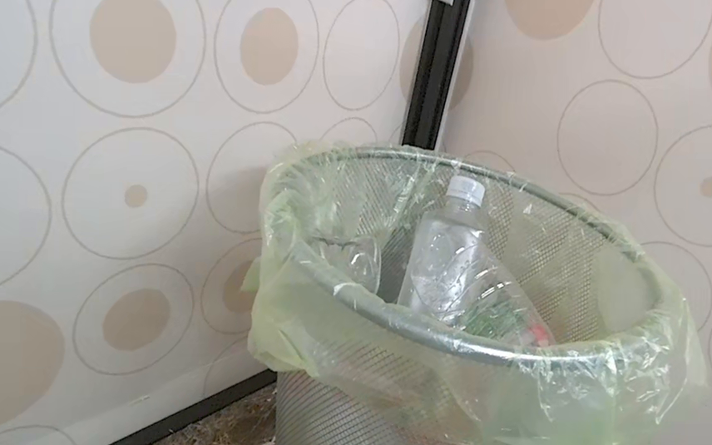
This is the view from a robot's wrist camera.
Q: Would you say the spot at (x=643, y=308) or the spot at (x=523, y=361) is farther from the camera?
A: The spot at (x=643, y=308)
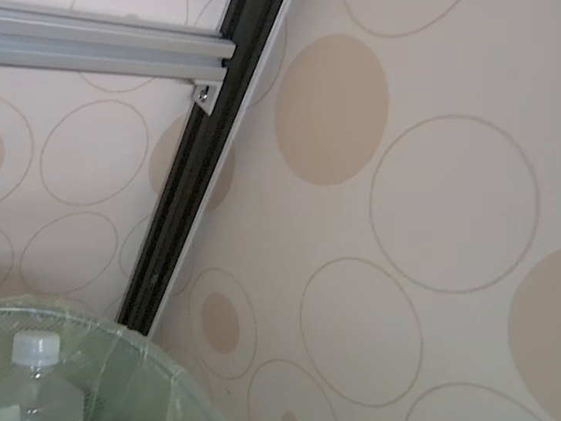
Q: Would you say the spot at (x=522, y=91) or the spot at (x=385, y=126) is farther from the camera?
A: The spot at (x=385, y=126)
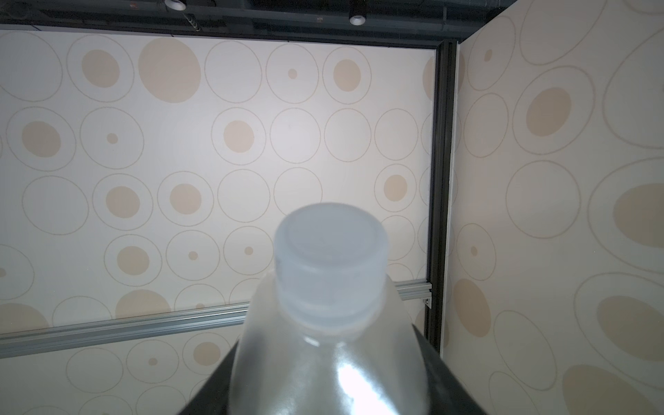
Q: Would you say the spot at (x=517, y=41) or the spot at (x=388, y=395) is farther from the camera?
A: The spot at (x=517, y=41)
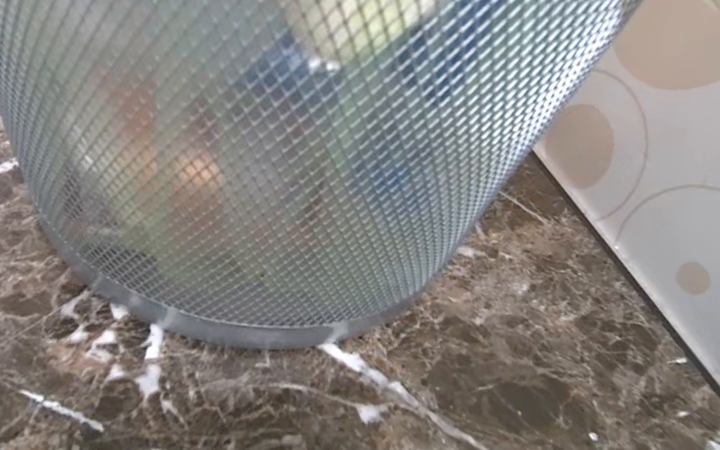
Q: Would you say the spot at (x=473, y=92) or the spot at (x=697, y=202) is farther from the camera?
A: The spot at (x=697, y=202)
